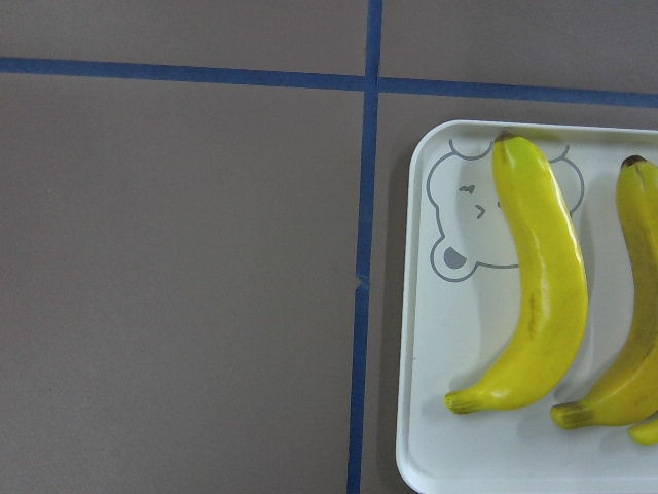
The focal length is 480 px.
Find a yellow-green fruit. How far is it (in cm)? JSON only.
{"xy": [538, 357], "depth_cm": 31.9}
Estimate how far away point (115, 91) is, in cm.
31.6
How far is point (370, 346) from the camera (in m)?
0.341
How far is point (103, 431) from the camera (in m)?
0.335
